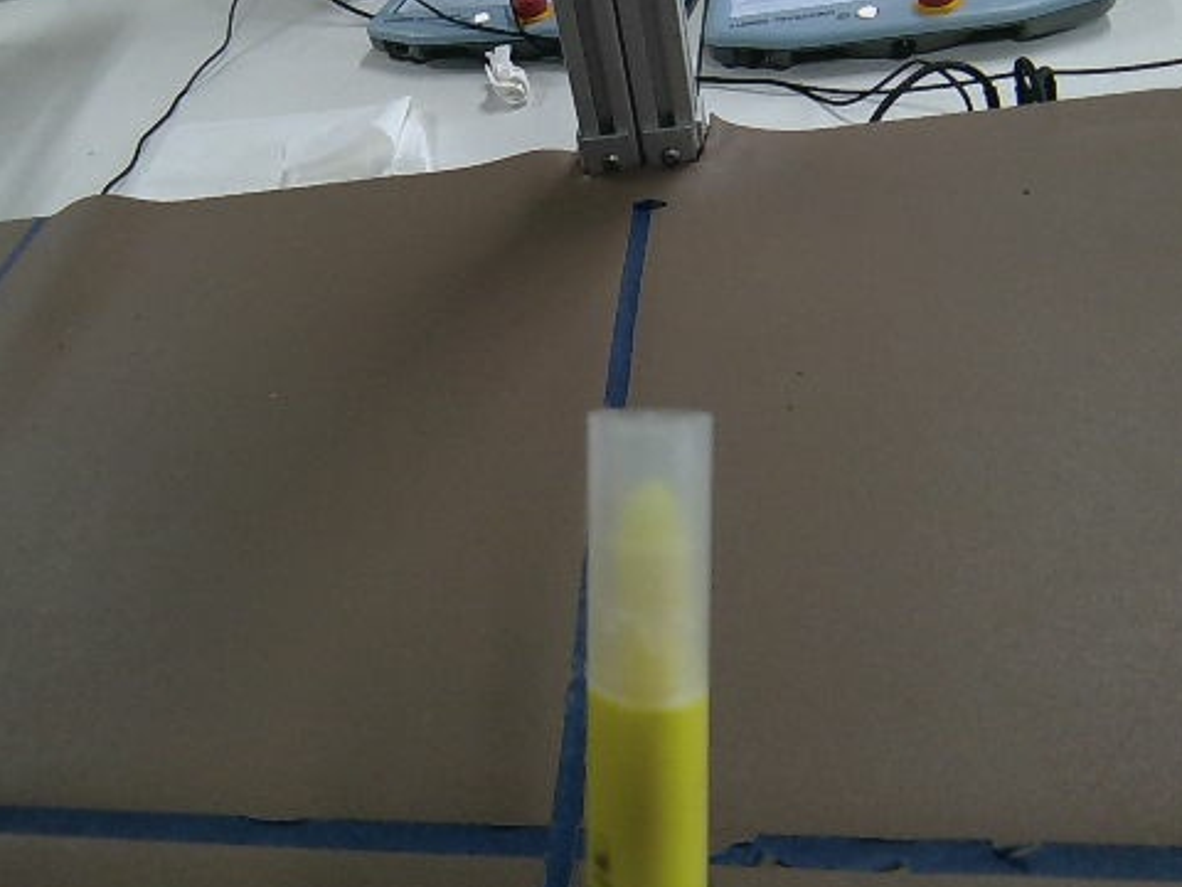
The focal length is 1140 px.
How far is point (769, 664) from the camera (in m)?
0.383
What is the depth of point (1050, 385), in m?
0.449
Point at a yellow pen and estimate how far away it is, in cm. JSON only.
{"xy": [651, 457], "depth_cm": 12.2}
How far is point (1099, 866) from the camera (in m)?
0.314
